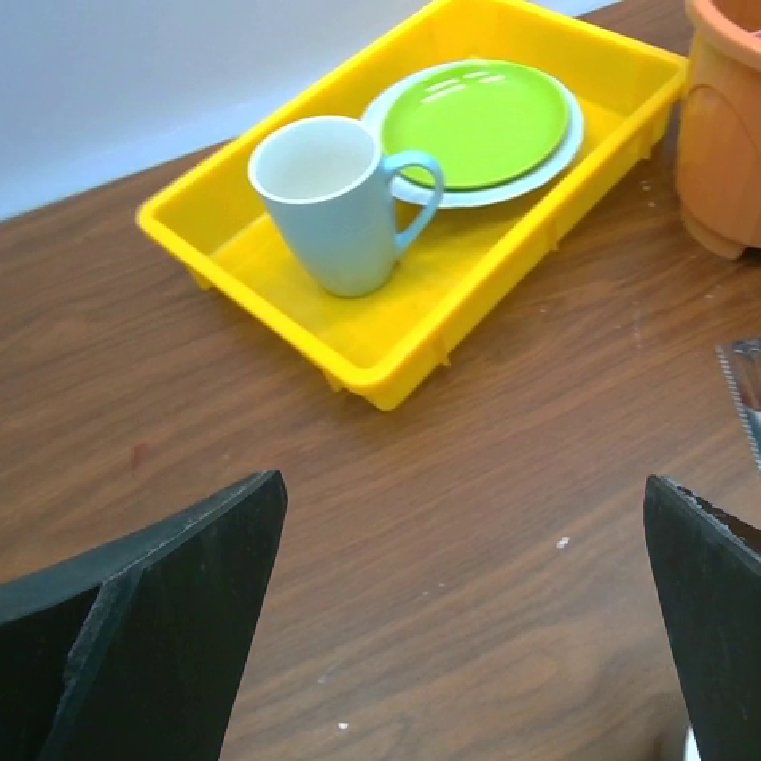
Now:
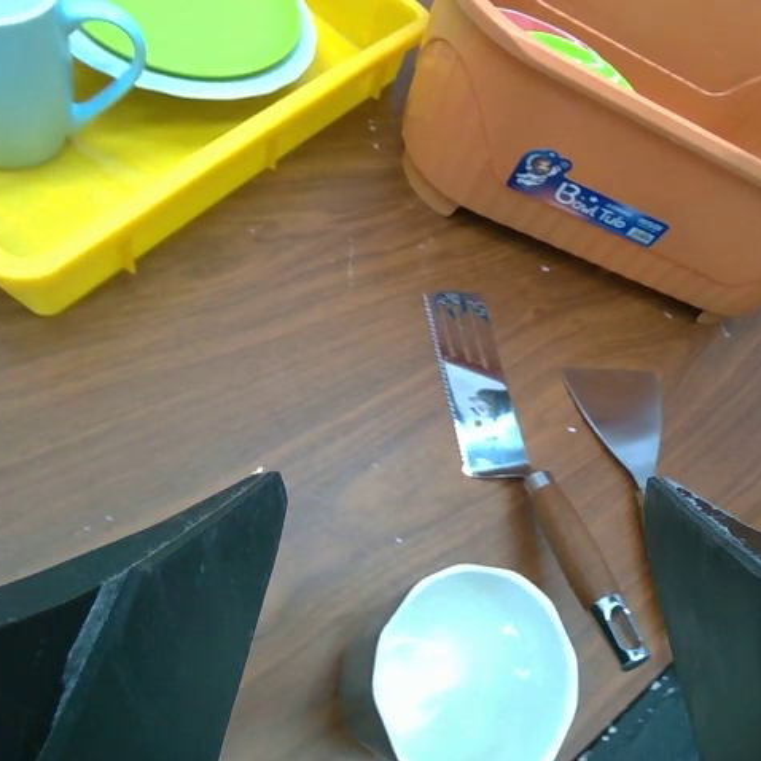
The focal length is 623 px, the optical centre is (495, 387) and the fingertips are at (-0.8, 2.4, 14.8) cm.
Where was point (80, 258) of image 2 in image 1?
[406, 360]
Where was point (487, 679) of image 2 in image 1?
out of view
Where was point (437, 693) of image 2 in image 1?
out of view
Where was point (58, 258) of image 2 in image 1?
[392, 362]
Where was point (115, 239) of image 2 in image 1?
[430, 339]
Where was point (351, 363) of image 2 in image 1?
[646, 427]
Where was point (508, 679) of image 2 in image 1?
out of view
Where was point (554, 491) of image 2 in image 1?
out of view
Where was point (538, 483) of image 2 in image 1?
out of view
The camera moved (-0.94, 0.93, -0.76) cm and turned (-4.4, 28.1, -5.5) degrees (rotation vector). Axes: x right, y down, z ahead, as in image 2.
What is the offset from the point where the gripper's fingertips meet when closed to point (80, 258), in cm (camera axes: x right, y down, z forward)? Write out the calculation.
Same point in image 1: (406, 360)
Lens distortion: small, but the parallax is too slight for a reliable depth
Depth by eye ≈ 30.0 cm
Right of the camera ≈ -20.3 cm
Down from the camera ≈ -6.3 cm
Offset = (right, down, depth) - fingertips = (-20.3, -6.3, 30.0) - (-0.8, 2.4, 14.8) = (-19.5, -8.7, 15.2) cm
Would closing now pinch that exact spot? no
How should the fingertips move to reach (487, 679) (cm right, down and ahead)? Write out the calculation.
Same point in image 1: out of view, so can't triangulate
Depth by eye ≈ 28.6 cm
Right of the camera = (x - centre x) × depth / focal length = (487 - 495) × 28.6 / 623 = -0.4 cm
Down from the camera = (y - centre y) × depth / focal length = (679 - 387) × 28.6 / 623 = 13.4 cm
Offset = (right, down, depth) - fingertips = (-0.4, 13.4, 28.6) - (-0.8, 2.4, 14.8) = (0.4, 11.0, 13.8) cm
Would closing now pinch that exact spot? no
